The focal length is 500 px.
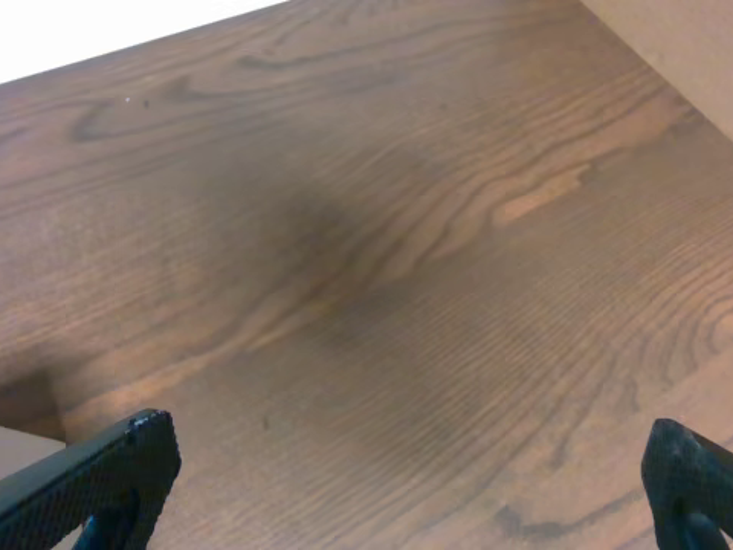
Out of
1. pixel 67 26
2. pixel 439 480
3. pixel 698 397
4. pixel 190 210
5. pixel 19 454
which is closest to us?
pixel 19 454

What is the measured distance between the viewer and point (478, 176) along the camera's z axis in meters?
0.445

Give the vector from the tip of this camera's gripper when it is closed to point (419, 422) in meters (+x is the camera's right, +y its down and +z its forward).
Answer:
(0.031, 0.069, 0.252)

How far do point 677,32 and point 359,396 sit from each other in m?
0.480

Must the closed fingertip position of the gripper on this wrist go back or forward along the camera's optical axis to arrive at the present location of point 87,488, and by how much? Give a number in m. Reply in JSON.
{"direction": "back", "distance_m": 0.019}

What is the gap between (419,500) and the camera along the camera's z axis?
12.76 inches

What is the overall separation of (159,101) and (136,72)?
0.151ft

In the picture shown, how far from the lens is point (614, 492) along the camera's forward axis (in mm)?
325

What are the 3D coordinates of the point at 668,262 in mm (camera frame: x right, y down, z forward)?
(260, -11, 406)

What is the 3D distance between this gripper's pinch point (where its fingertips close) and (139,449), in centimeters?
4.7

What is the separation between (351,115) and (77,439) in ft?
1.127

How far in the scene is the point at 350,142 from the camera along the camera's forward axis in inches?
18.11

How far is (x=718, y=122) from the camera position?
1.562ft

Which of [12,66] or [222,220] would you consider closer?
[222,220]

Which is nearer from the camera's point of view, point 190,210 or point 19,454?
point 19,454

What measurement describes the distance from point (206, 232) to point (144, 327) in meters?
0.089

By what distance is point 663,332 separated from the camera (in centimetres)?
37.7

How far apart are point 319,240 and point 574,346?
21.9cm

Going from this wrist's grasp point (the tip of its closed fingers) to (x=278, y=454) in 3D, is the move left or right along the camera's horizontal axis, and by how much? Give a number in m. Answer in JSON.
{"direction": "left", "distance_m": 0.065}

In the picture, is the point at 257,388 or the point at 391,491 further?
the point at 257,388

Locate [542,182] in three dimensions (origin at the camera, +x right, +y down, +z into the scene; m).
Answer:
(0.162, -0.085, 0.442)

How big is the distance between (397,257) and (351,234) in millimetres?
43

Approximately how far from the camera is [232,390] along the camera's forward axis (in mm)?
356

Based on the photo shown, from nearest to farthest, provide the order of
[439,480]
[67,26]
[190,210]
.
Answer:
[439,480], [190,210], [67,26]

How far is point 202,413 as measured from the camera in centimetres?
35.0

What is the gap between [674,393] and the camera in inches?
13.99

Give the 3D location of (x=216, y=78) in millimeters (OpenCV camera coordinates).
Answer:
(-146, -192, 493)
